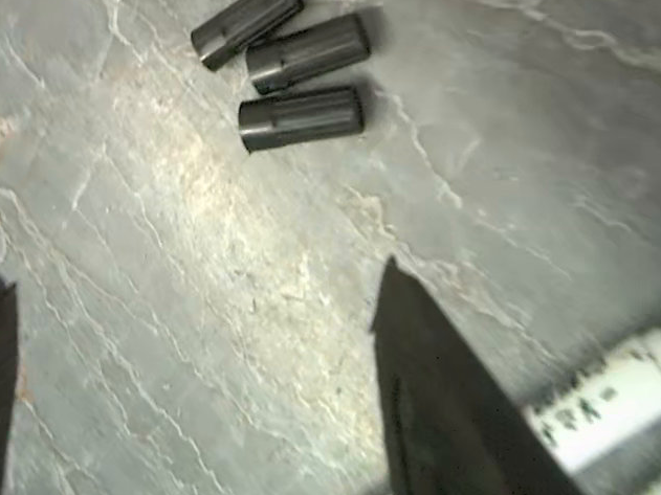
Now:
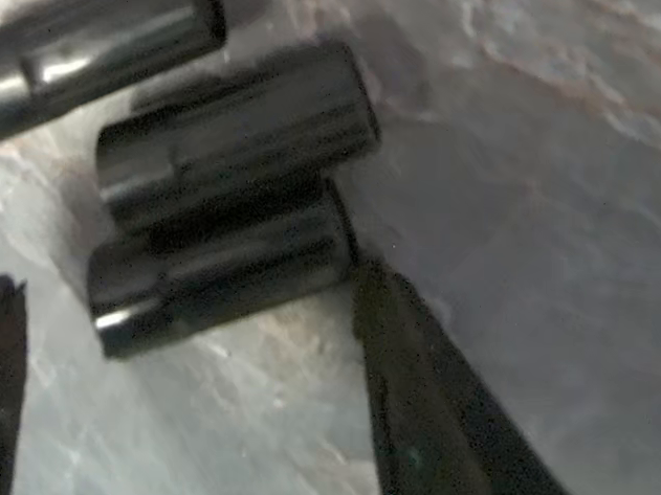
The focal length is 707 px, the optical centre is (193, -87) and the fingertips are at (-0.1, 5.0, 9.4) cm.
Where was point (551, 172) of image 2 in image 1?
[435, 22]
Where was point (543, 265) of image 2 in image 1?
[439, 69]
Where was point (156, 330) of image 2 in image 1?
[271, 141]
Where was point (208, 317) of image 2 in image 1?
[296, 138]
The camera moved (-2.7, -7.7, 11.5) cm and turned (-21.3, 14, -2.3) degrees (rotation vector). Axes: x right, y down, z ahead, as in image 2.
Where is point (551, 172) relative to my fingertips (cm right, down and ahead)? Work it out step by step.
Match in image 1: (435, 22)
Lens distortion: small
Corrected for the turn = (435, 22) rotated by (21.3, -14, 2.3) degrees = (254, -238)
Shift in y = -238 − 172 = -410 px
Pixels from centre = -238 − (-87) = -151 px
Depth = (focal length × move down − pixels from centre × move ahead) ÷ shift = (707 × (-7.7) − (-151) × 11.5) ÷ (-410) = (-5443.9 − (-1736.5)) ÷ (-410) = -3707.4 ÷ (-410) = 9.0 cm
Right of the camera ≈ 4.6 cm
Down from the camera ≈ 3.1 cm
Offset = (right, down, depth) − fingertips = (4.6, 3.1, 9.0) − (-0.1, 5.0, 9.4) = (4.7, -1.9, -0.4) cm
Between the fingers? no
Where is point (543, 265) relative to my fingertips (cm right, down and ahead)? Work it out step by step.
Match in image 1: (439, 69)
Lens distortion: small
Corrected for the turn = (439, 69) rotated by (21.3, -14, 2.3) degrees = (253, -194)
Shift in y = -194 − 265 = -459 px
Pixels from centre = -194 − (-87) = -107 px
Depth = (focal length × move down − pixels from centre × move ahead) ÷ shift = (707 × (-7.7) − (-107) × 11.5) ÷ (-459) = (-5443.9 − (-1230.5)) ÷ (-459) = -4213.4 ÷ (-459) = 9.2 cm
Right of the camera ≈ 4.5 cm
Down from the camera ≈ 4.3 cm
Offset = (right, down, depth) − fingertips = (4.5, 4.3, 9.2) − (-0.1, 5.0, 9.4) = (4.6, -0.7, -0.2) cm
Between the fingers? maybe
